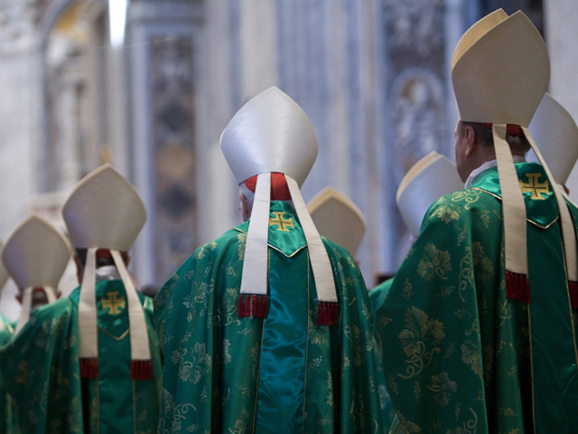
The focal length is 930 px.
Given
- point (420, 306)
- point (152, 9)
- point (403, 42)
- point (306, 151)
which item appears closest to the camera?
point (420, 306)

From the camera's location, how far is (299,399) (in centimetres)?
296

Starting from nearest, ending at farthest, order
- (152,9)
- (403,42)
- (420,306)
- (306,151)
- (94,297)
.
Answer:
(420,306), (306,151), (94,297), (403,42), (152,9)

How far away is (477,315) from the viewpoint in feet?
8.58

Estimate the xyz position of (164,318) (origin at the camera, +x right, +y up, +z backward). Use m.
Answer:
(-0.42, -0.34, -3.12)

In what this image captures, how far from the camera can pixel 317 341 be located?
9.85 feet

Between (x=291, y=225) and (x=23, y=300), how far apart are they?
2.19 meters

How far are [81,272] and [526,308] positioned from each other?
7.43 feet

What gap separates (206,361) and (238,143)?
0.85 metres

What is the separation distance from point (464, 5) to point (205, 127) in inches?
231

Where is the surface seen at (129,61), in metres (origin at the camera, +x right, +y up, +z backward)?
(-2.44, 2.37, -14.23)

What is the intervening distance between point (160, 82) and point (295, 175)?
1063cm

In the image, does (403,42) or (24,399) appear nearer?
(24,399)

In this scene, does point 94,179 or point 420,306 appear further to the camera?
point 94,179

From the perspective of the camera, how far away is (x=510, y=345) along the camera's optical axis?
2.62 metres

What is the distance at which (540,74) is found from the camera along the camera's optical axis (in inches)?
117

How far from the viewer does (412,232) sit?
14.8 feet

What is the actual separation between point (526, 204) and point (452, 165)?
152 centimetres

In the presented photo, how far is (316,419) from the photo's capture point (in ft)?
9.58

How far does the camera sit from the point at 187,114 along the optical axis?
13839 millimetres

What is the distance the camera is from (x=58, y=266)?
492 centimetres

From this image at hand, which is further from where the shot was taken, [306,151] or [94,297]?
[94,297]

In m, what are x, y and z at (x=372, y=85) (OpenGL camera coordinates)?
(0.80, 1.26, -8.93)
